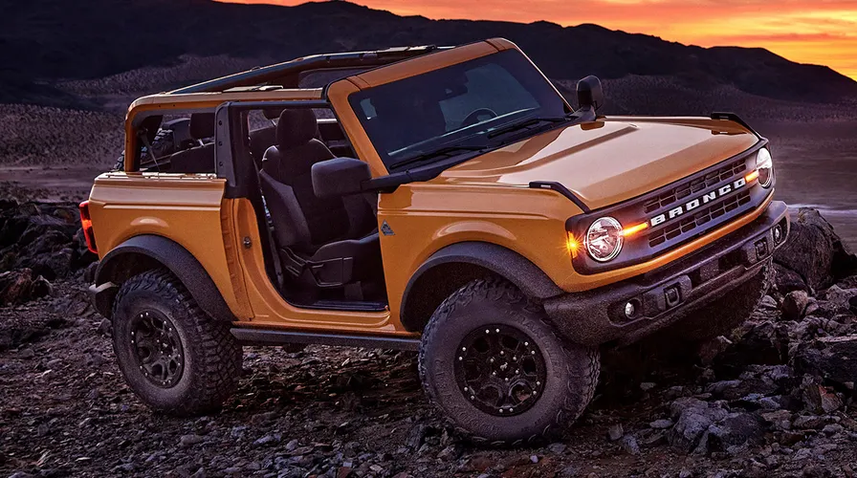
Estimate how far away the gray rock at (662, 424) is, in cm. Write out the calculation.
Endpoints: (649, 425), (673, 423)
Real span ≈ 13.0 cm
Span in pixels = √((673 - 649)² + (425 - 423)²) = 24 px
Focal length ≈ 1180 px
Depth = focal length × real span / span in pixels = 1180 × 13.0 / 24 = 639.2 cm
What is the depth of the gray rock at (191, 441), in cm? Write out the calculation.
Endpoints: (179, 441), (204, 440)
Real span ≈ 15.6 cm
Span in pixels = √((204 - 179)² + (441 - 440)²) = 25 px
Depth = focal length × real span / span in pixels = 1180 × 15.6 / 25 = 736.3 cm
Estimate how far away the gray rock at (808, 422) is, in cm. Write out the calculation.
Endpoints: (792, 423), (826, 422)
Real span ≈ 17.5 cm
Span in pixels = √((826 - 792)² + (423 - 422)²) = 34 px
Depth = focal length × real span / span in pixels = 1180 × 17.5 / 34 = 607.4 cm
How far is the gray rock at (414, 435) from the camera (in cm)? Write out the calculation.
Endpoints: (423, 424), (410, 448)
Real span ≈ 15.7 cm
Span in pixels = √((423 - 410)² + (448 - 424)²) = 27 px
Depth = focal length × real span / span in pixels = 1180 × 15.7 / 27 = 686.1 cm
